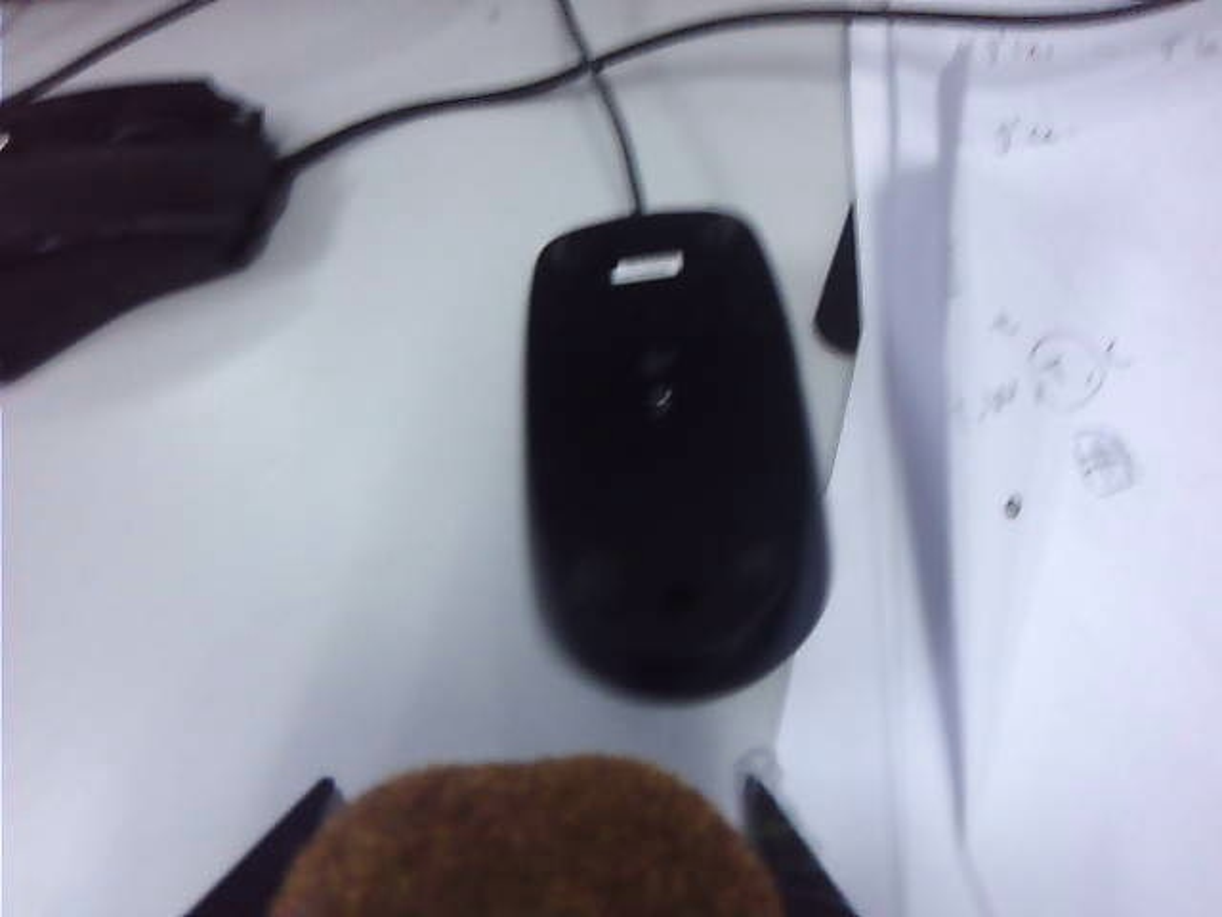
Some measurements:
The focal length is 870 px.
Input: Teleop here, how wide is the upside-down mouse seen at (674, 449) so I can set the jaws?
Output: 5.3 cm
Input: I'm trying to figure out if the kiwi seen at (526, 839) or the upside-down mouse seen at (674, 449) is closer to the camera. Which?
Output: The kiwi
